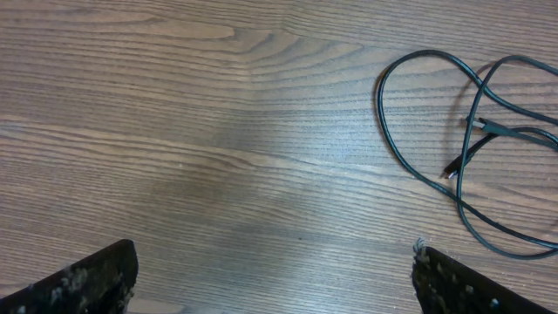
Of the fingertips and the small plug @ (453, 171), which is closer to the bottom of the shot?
The fingertips
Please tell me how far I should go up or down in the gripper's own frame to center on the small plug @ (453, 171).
Down by 0.064 m
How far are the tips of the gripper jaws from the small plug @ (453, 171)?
Around 0.255 m
